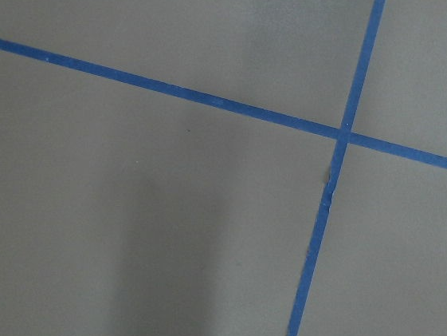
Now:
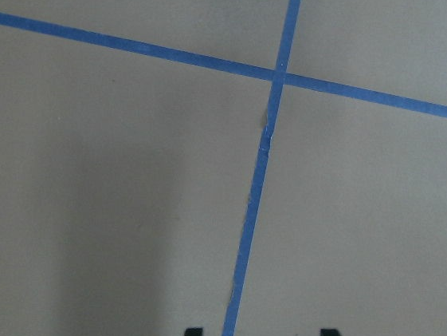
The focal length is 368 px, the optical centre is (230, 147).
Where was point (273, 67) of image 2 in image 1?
[338, 126]
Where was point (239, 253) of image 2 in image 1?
[295, 303]
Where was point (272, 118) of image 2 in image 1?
[335, 175]
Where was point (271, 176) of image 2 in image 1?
[330, 231]
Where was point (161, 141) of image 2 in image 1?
[227, 190]
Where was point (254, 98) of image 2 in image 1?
[318, 155]
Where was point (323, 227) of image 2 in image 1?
[380, 286]
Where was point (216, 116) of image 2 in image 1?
[281, 169]
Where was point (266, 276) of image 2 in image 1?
[320, 329]
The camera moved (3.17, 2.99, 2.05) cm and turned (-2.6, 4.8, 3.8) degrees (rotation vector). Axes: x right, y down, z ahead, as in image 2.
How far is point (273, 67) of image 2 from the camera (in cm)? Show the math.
Same point in image 1: (338, 126)
Lens distortion: small
Without the rotation = (338, 126) rotated by (2.6, -4.8, -3.8) degrees = (303, 104)
Shift in y = 104 - 67 = 37 px
Pixels from centre = 104 - 147 = -43 px
Depth = (focal length * move down - pixels from centre * move ahead) / shift = (368 * 2.99 - (-43) * 2.05) / 37 = (1100.32 - (-88.15)) / 37 = 1188.47 / 37 = 32.1 cm
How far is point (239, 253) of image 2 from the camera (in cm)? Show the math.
Same point in image 1: (295, 303)
Lens distortion: small
Without the rotation = (295, 303) rotated by (2.6, -4.8, -3.8) degrees = (272, 278)
Shift in x = 272 - 239 = 33 px
Pixels from centre = 272 - 230 = 42 px
Depth = (focal length * move right - pixels from centre * move ahead) / shift = (368 * 3.17 - 42 * 2.05) / 33 = (1166.56 - 86.1) / 33 = 1080.46 / 33 = 32.7 cm
